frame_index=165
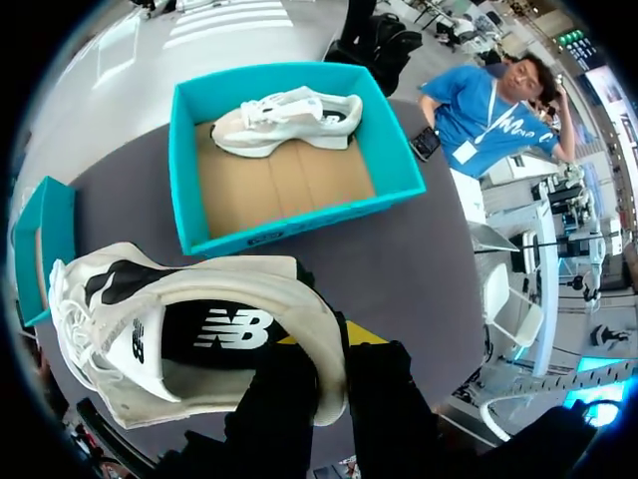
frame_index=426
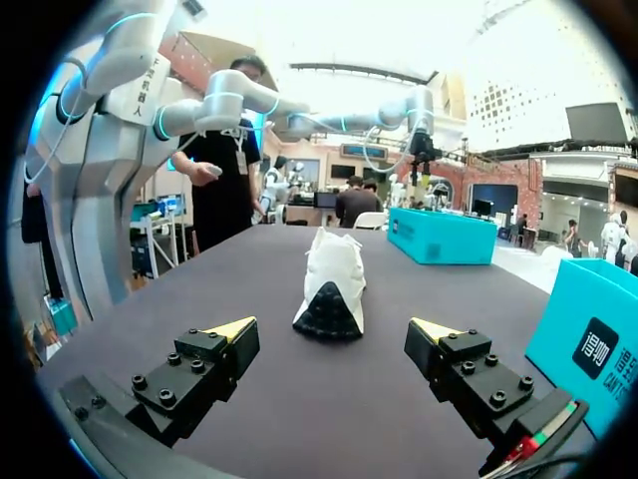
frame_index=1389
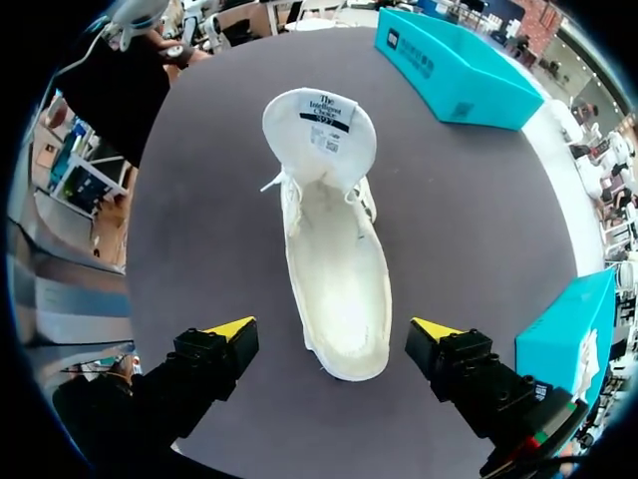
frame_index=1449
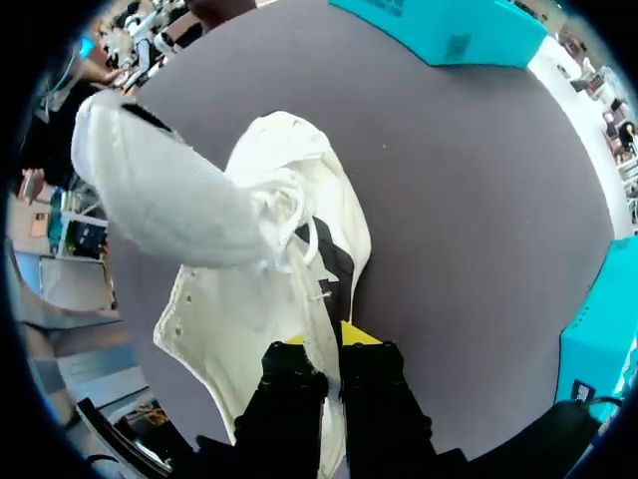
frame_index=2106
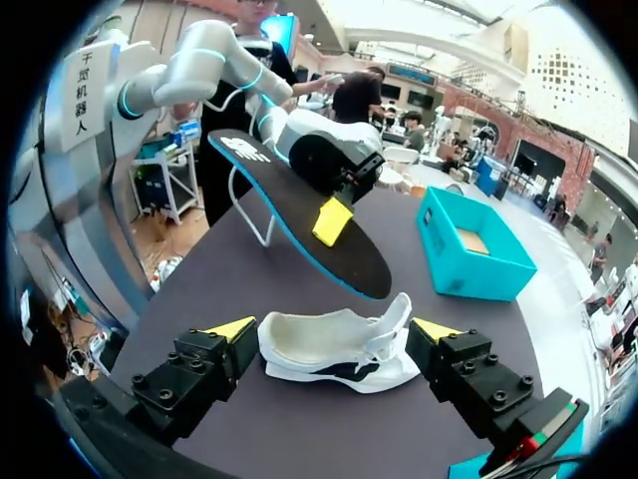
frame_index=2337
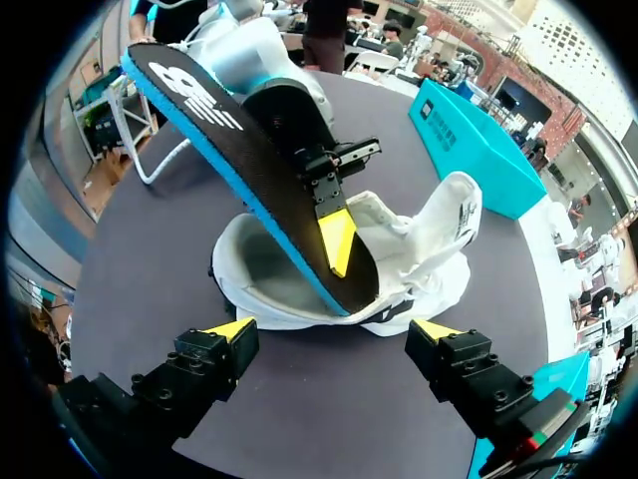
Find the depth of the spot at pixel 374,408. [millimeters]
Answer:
178 mm
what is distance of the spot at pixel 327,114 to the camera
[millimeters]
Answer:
220 mm
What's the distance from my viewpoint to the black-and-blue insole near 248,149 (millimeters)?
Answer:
84 mm
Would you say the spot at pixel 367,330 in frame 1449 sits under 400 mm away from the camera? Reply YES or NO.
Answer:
YES
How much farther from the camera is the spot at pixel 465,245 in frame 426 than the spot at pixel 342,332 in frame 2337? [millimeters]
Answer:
342 mm
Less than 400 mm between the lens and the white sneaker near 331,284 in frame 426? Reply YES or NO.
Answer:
YES
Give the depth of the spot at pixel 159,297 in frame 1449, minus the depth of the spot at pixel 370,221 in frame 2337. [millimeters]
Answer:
35 mm
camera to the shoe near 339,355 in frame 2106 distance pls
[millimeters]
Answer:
228 mm
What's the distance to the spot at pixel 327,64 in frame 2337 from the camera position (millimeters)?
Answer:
1208 mm
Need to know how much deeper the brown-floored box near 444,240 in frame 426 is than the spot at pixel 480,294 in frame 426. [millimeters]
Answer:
179 mm
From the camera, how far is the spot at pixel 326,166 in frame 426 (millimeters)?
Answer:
6716 mm
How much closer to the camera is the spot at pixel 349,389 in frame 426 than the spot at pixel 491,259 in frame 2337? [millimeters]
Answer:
160 mm
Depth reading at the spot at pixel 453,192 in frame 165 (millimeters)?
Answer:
550 mm
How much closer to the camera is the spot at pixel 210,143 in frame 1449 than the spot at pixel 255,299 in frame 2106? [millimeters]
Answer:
183 mm
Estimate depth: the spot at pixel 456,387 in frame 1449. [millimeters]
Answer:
152 mm
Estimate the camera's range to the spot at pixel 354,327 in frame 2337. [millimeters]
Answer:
220 mm
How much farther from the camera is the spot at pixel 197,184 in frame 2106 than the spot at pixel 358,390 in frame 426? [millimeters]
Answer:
1668 mm
